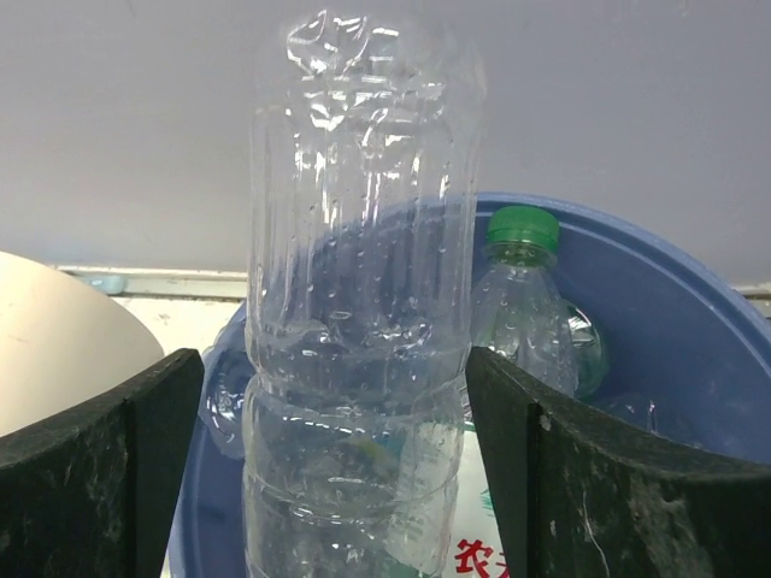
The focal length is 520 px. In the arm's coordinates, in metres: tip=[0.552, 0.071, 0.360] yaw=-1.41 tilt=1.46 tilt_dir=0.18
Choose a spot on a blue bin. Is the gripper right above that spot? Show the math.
Blue bin: at (701, 354)
Where the gripper would land: (351, 399)
Offset right in the picture ≈ 0.140 m
Offset up in the picture ≈ 0.028 m
Picture right, in the arm's axes = (cos(yaw), sin(yaw)) = (cos(-1.41), sin(-1.41)) = (0.160, -0.987)
Picture up, in the arm's axes = (-sin(yaw), cos(yaw)) = (0.987, 0.160)
Move = offset right × picture right + offset up × picture up = 0.140 × (0.160, -0.987) + 0.028 × (0.987, 0.160) = (0.050, -0.134) m
Target = tip + move = (0.552, 0.071) + (0.050, -0.134) = (0.602, -0.063) m
Length of the move = √(0.050² + (-0.134)²) = 0.143 m
Lined up (within 0.02 m)? 0.143 ≥ 0.02, so no
